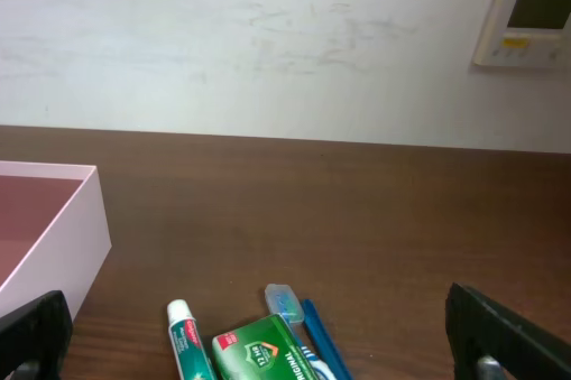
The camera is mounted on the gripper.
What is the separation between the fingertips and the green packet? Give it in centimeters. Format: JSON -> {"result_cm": 17}
